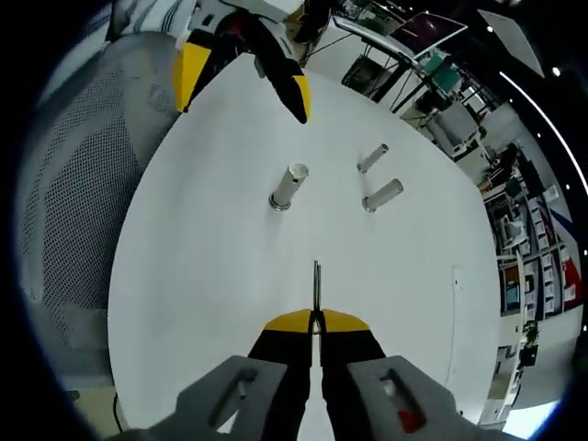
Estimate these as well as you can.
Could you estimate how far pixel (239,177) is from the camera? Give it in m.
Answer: 0.218 m
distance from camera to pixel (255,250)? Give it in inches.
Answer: 7.8 in
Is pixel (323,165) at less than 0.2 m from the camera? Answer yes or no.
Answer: No
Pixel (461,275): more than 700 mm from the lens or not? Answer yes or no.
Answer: No
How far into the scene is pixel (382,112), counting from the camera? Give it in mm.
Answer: 449 mm
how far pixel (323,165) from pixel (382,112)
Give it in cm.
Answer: 34.2 cm
